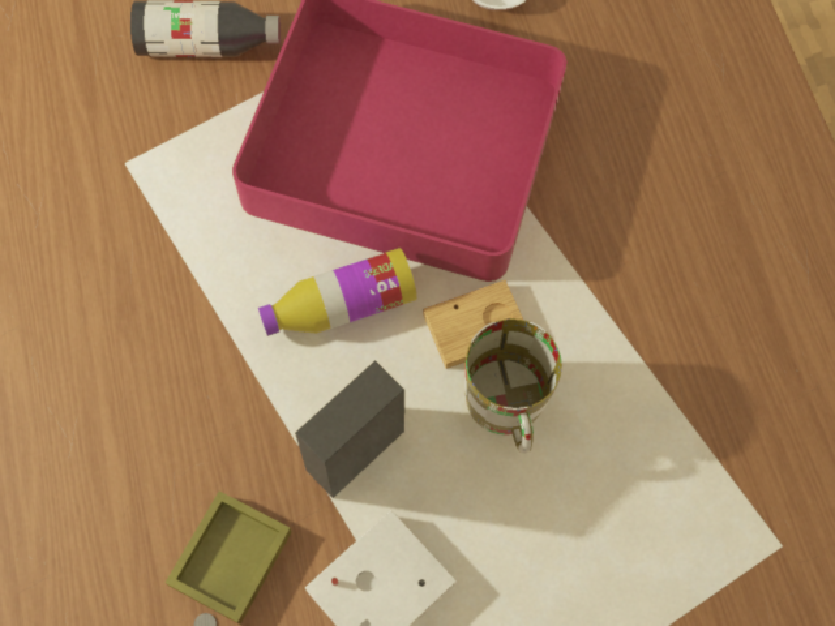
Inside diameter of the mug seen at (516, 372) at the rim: 85 millimeters
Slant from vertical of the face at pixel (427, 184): 90°
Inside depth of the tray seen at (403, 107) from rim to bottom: 59 millimeters
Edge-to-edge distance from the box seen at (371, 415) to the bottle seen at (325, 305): 83 millimeters
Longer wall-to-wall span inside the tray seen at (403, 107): 285 millimeters
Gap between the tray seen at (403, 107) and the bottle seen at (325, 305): 6 millimeters
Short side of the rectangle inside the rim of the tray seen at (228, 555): 61 millimeters
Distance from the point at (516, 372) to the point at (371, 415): 205 millimeters
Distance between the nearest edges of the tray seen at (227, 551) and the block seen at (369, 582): 39 millimeters
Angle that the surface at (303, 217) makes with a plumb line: 0°
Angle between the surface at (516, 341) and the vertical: 3°
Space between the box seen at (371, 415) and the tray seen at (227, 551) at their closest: 49 millimeters
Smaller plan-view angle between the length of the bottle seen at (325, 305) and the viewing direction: 67°
